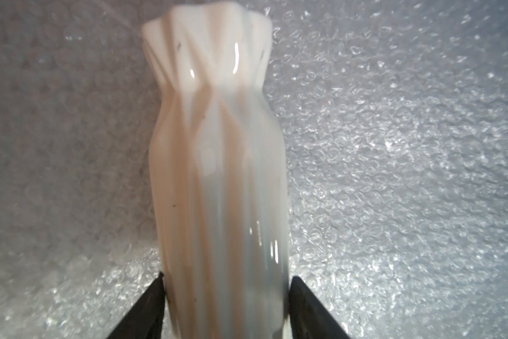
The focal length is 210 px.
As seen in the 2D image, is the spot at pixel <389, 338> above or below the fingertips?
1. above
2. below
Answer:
2.
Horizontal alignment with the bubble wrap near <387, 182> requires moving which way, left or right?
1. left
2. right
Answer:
2.
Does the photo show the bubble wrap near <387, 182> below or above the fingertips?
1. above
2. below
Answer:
1.
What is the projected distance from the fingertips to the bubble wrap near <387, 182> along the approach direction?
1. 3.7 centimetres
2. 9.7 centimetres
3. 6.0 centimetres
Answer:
3.
